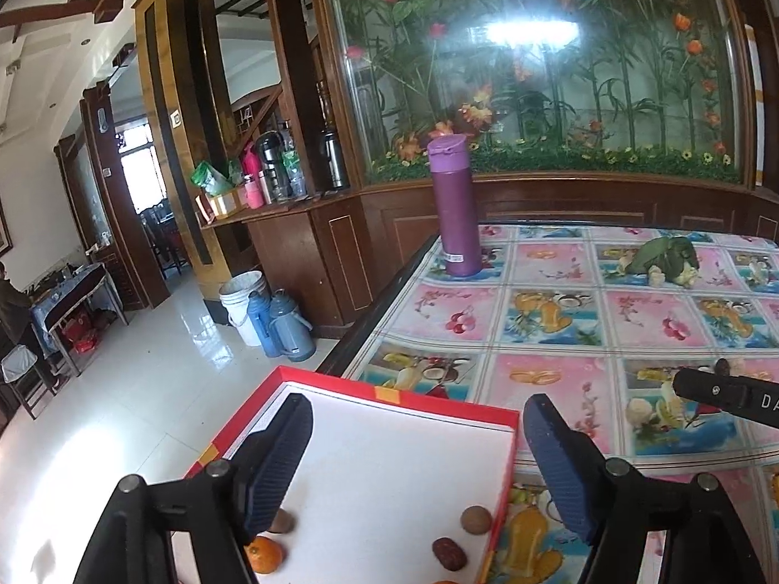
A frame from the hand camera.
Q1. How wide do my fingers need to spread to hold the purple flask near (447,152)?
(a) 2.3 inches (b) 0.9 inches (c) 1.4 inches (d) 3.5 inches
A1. a

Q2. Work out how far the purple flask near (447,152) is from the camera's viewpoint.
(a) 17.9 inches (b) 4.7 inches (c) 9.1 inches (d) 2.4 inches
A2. a

